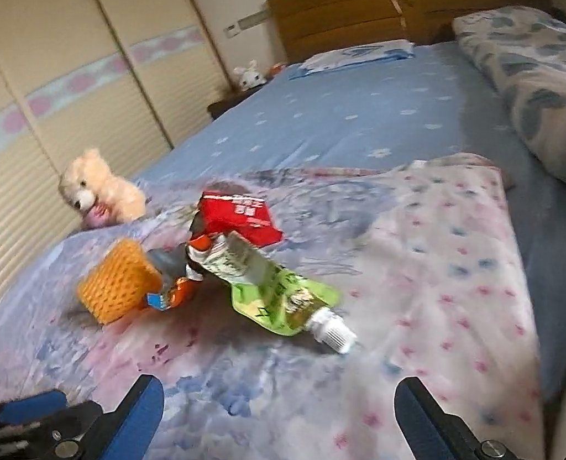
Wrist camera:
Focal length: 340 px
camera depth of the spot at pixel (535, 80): 47.9 cm
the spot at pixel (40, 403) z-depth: 17.9 cm
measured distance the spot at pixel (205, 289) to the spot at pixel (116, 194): 43.6 cm
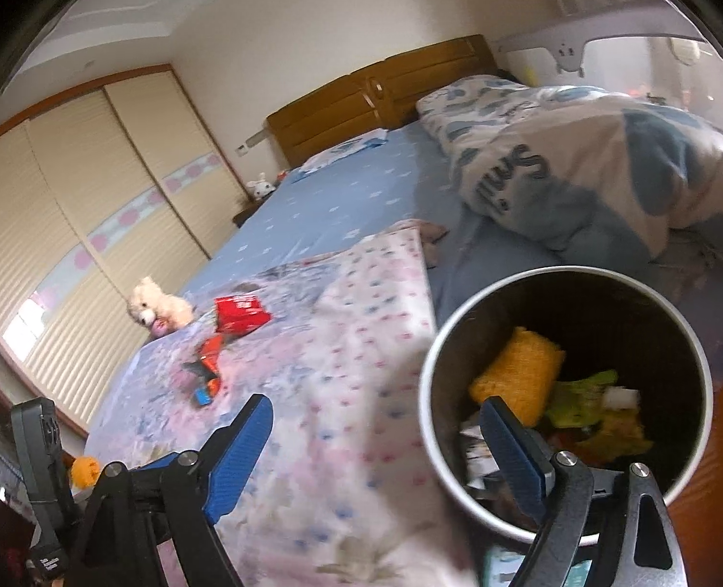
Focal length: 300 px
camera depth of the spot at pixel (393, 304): 29.4 cm
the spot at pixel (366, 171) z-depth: 118.2 cm
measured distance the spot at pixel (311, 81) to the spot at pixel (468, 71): 115.2 cm
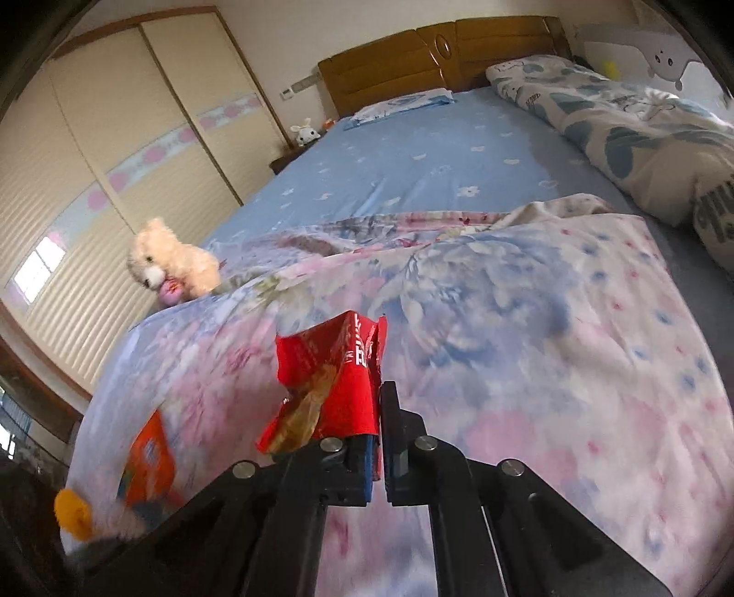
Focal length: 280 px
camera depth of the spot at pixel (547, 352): 13.0 cm
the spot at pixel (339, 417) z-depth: 9.3 cm
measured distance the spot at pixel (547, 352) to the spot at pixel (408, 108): 159.3 cm
